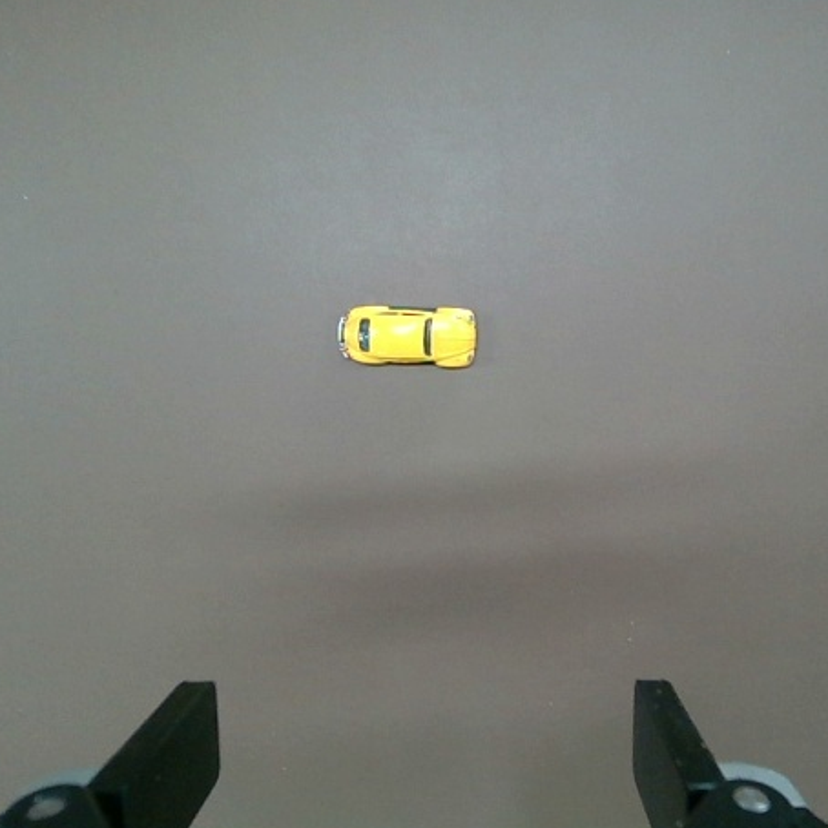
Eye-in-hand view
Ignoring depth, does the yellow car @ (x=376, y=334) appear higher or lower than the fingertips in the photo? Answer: Higher
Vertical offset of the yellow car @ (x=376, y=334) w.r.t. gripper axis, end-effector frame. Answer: Up 3.9in
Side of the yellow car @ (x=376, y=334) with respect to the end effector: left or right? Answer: Left
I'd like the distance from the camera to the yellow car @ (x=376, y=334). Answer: About 21.8in
